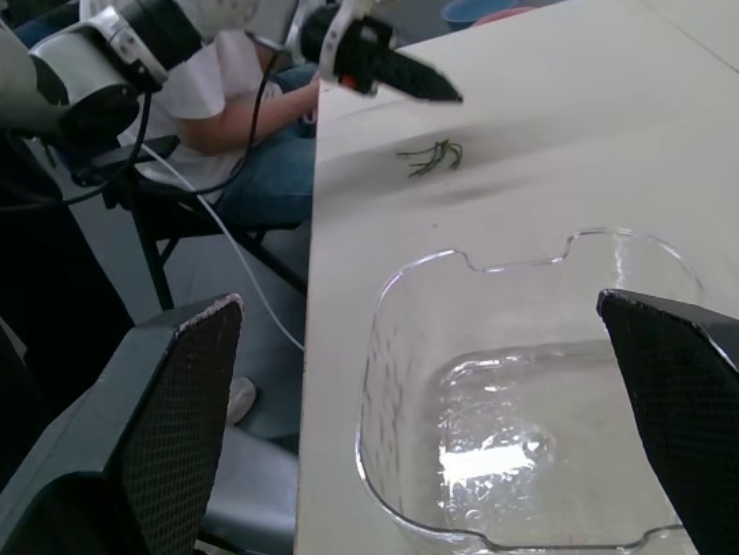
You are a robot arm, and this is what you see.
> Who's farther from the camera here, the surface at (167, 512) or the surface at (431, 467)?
The surface at (431, 467)
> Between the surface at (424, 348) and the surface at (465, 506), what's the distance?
Around 100 millimetres
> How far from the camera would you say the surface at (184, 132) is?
Around 943 millimetres
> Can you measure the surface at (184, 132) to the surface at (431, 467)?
Around 833 millimetres
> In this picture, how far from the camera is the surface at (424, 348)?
Around 335 millimetres
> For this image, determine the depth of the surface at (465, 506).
Around 263 millimetres
